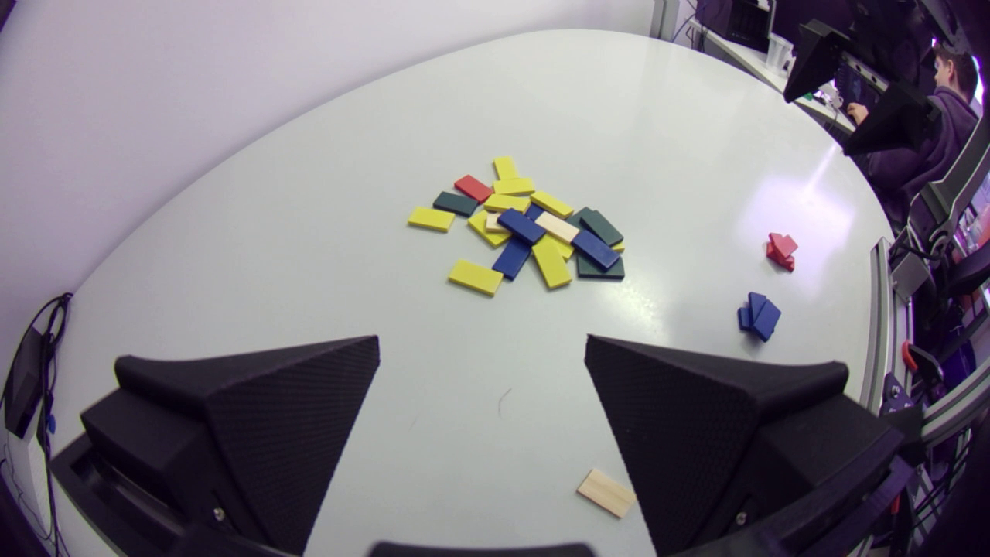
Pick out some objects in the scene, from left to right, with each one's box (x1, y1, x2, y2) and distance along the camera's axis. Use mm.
- yellow block: [408, 207, 455, 232]; 339 mm
- dark green block: [432, 192, 478, 217]; 348 mm
- yellow block: [448, 260, 504, 296]; 291 mm
- red block: [454, 175, 493, 203]; 367 mm
- yellow block: [468, 210, 511, 247]; 333 mm
- yellow block: [484, 194, 530, 212]; 343 mm
- dark blue block: [492, 237, 531, 280]; 308 mm
- yellow block: [493, 178, 535, 195]; 363 mm
- yellow block: [493, 156, 519, 180]; 382 mm
- dark blue block: [498, 209, 545, 245]; 312 mm
- yellow block: [531, 191, 573, 219]; 339 mm
- yellow block: [532, 234, 572, 289]; 297 mm
- dark blue block: [572, 230, 620, 270]; 304 mm
- dark green block: [575, 253, 625, 281]; 295 mm
- dark green block: [580, 210, 623, 246]; 320 mm
- dark blue block: [752, 300, 781, 342]; 230 mm

